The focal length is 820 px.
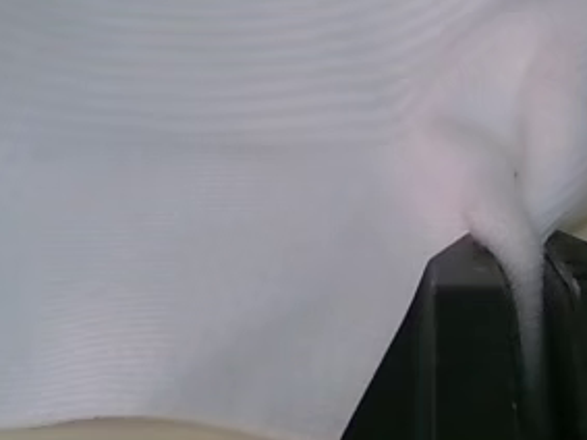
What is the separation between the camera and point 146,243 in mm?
113

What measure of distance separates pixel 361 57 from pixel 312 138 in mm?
17

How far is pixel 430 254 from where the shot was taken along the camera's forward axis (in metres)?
0.102

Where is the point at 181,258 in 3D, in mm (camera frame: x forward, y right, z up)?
(111, -14, -5)

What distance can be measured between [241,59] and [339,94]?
1.8 centimetres

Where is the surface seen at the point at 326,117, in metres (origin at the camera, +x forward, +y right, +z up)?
(0.121, 0.005, 0.015)

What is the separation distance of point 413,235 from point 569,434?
0.147 feet

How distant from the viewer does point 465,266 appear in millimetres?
77

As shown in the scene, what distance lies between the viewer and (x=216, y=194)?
11.6 cm

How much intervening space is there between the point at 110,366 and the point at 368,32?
0.205 feet

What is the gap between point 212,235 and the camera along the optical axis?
4.40 inches

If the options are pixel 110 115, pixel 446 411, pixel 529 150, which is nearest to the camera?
pixel 446 411

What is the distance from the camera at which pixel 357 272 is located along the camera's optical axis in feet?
0.338

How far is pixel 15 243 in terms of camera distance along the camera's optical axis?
0.118m

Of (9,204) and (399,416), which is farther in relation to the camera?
(9,204)

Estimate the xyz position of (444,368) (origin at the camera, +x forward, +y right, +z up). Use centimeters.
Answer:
(6.4, 1.2, -1.2)

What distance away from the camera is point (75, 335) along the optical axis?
107 mm

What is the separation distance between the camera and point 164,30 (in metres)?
0.137

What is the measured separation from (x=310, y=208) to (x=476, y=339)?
1.90 inches

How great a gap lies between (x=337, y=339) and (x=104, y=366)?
0.028m

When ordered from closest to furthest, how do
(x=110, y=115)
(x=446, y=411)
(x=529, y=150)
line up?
(x=446, y=411), (x=529, y=150), (x=110, y=115)

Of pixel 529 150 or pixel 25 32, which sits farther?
pixel 25 32
